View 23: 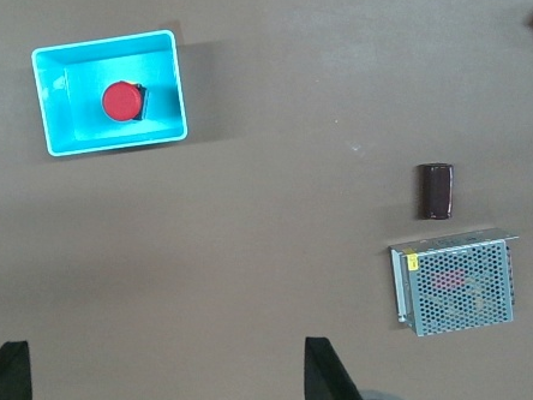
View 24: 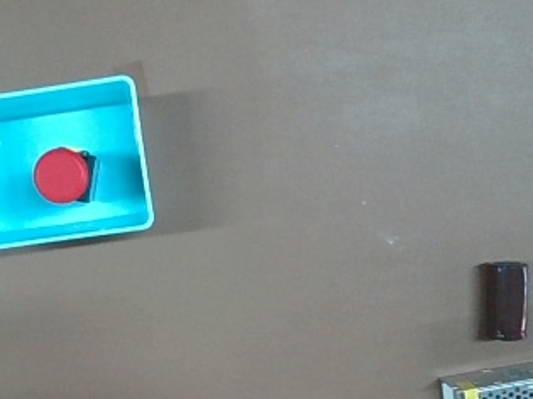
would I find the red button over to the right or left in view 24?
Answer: left
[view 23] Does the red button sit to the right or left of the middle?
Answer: left
